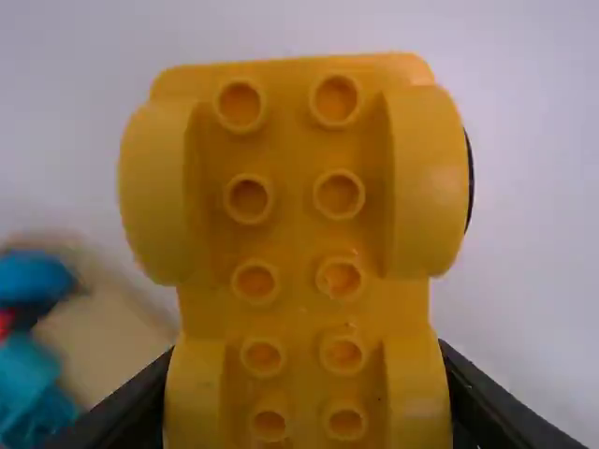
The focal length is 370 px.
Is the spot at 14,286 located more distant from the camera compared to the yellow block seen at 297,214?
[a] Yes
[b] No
[a]
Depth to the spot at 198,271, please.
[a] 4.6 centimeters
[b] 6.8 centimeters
[b]
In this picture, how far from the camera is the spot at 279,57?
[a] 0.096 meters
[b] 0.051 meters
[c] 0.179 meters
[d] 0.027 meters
[c]
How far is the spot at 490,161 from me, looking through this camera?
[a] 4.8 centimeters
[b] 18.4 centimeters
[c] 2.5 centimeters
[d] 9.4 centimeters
[b]
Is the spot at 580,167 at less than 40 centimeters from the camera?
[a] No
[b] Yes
[b]
